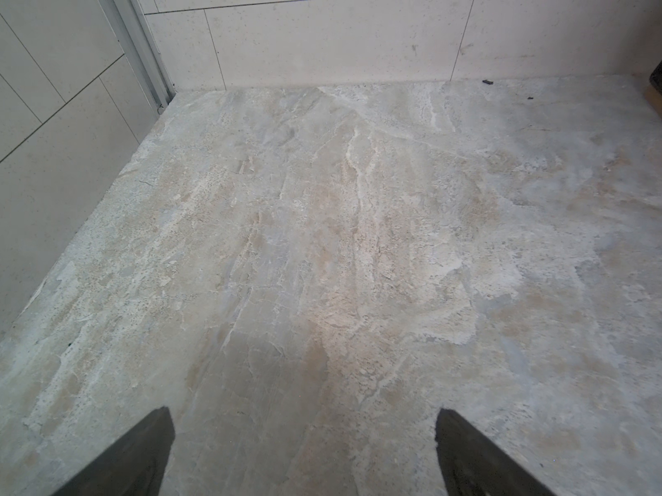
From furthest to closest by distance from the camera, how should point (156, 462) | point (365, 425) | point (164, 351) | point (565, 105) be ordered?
point (565, 105) > point (164, 351) > point (365, 425) > point (156, 462)

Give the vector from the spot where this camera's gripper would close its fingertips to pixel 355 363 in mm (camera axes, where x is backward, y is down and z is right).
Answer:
(-72, 11, 23)

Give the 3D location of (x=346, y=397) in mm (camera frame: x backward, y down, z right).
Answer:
(-155, 79, 8)

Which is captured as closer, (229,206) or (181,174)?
(229,206)

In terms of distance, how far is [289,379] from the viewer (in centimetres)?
15.9

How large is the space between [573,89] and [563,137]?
0.10 meters

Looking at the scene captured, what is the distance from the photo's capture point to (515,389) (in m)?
0.16

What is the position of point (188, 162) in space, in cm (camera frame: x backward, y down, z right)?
(-28.5, -8.5, -15.3)

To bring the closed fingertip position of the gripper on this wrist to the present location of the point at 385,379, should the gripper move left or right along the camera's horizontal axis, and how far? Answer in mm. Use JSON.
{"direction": "right", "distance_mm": 40}

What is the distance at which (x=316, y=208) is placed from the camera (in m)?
0.24

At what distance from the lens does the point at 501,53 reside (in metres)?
0.36

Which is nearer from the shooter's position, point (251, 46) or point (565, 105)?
point (565, 105)

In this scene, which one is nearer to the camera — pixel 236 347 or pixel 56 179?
pixel 236 347

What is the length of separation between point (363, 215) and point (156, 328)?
6.85 inches

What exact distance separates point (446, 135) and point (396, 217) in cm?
12.7

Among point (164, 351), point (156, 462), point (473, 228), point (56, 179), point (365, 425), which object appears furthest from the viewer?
point (56, 179)

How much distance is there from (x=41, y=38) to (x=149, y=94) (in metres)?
0.12

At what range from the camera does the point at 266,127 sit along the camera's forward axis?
31.7 centimetres

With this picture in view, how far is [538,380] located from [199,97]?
0.44 m

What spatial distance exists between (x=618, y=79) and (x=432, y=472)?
459mm

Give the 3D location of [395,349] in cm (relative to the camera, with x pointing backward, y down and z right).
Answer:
(-17.1, 5.8, 3.8)

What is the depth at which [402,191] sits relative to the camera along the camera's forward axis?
25.1cm

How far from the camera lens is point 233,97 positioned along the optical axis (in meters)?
0.36

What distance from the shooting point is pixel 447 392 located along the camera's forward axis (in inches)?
6.18

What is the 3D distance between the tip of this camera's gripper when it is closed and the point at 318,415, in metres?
0.07

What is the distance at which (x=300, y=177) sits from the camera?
0.26 meters

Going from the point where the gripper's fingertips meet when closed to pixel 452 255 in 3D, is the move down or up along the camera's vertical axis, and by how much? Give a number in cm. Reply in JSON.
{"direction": "up", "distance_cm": 4.8}
